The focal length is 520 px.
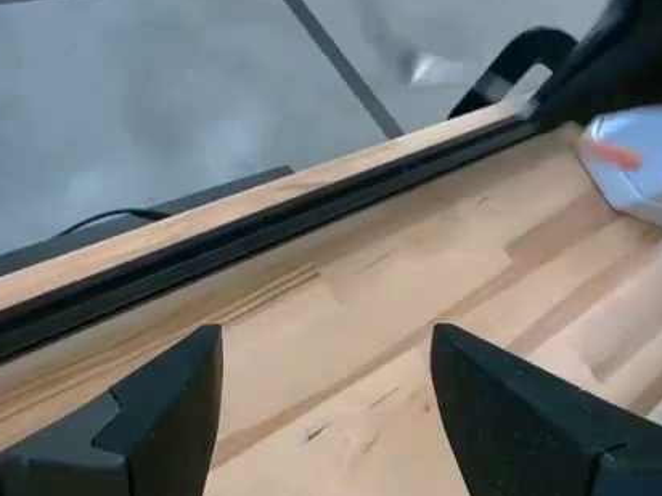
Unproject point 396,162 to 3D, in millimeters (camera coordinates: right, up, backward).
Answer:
(46, 61, -382)

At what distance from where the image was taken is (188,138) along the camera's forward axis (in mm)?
1408

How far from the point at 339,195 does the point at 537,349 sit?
0.564 feet

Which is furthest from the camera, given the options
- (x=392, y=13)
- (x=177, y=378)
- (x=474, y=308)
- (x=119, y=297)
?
(x=392, y=13)

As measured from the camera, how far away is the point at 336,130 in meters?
1.61

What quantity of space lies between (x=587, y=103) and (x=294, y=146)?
1299 millimetres

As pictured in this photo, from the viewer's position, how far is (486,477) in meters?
0.09

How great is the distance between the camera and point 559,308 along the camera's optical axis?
1.285ft

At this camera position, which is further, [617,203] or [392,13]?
[392,13]

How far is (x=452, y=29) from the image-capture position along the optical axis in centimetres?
210.5

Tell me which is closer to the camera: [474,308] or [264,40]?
[474,308]

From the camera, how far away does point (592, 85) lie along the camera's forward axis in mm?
259

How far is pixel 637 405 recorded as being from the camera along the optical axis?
0.37m

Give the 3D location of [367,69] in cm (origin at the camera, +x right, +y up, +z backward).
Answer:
(11.9, 61.0, -181.1)

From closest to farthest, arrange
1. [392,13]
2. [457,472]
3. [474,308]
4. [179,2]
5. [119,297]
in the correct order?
[119,297]
[457,472]
[474,308]
[179,2]
[392,13]

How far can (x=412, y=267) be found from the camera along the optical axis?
363 mm

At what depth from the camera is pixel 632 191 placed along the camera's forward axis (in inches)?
17.90

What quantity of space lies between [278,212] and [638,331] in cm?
29.0

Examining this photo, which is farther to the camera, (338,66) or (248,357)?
(338,66)

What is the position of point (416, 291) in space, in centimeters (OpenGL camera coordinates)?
(5.7, -2.9, -35.4)

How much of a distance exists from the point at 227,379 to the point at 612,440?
0.24 m

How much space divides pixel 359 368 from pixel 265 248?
9.3 centimetres

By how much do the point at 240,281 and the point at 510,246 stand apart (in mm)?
212
